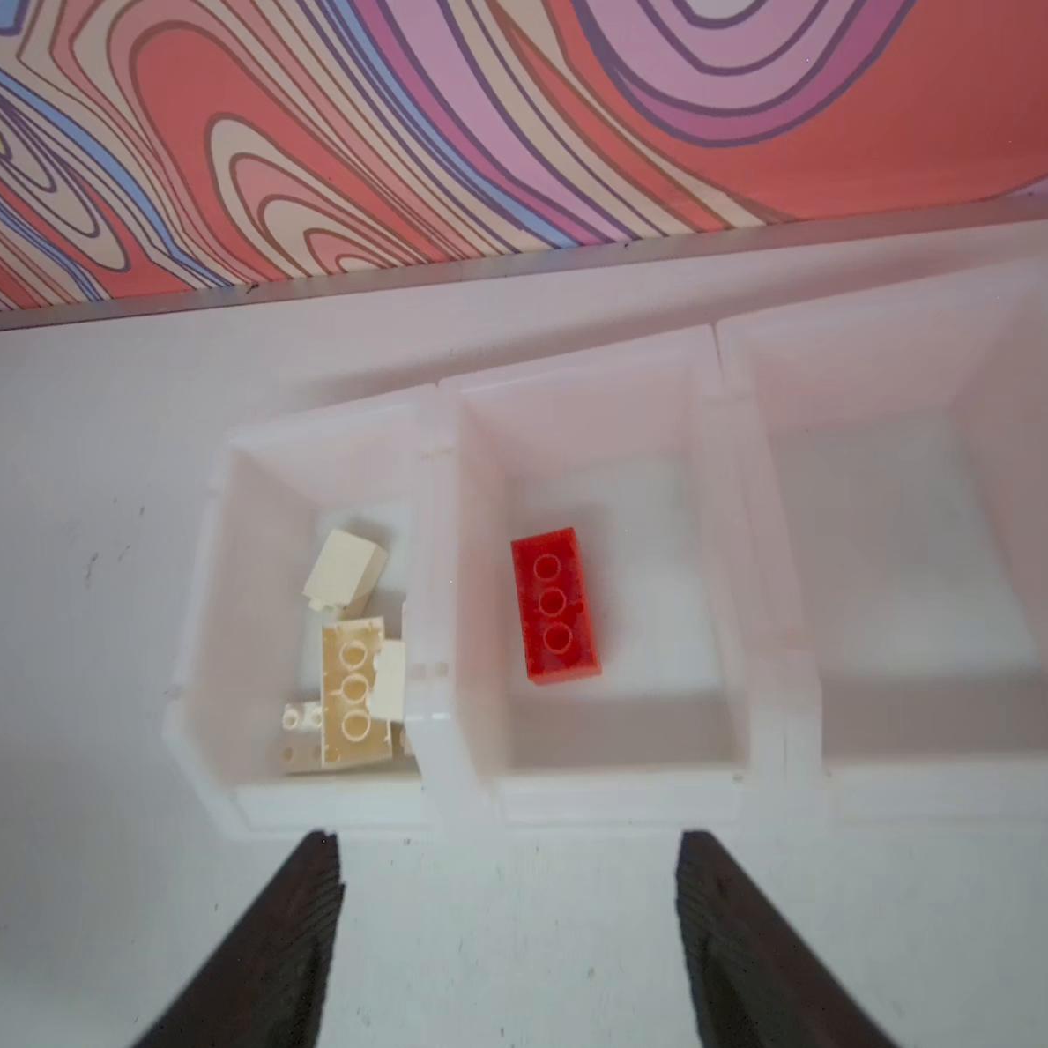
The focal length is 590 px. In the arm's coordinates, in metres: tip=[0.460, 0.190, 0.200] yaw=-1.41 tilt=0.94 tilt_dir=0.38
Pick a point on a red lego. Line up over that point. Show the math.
Red lego: at (553, 607)
Where the gripper would land: (618, 838)
Error right in the image: about -0.018 m
Error up in the image: about 0.092 m
Image right, in the arm's axes = (cos(yaw), sin(yaw)) = (cos(-1.41), sin(-1.41)) = (0.160, -0.987)
Image up, in the arm's axes = (-sin(yaw), cos(yaw)) = (0.987, 0.160)
Move = error right * image right + error up * image up = -0.018 * (0.160, -0.987) + 0.092 * (0.987, 0.160) = (0.088, 0.032) m
Goal = tip + move = (0.460, 0.190) + (0.088, 0.032) = (0.548, 0.222) m
Distance to move = sqrt(0.088^2 + 0.032^2) = 0.094 m
Lined up already (within 0.02 m)? 0.094 >= 0.02, so no
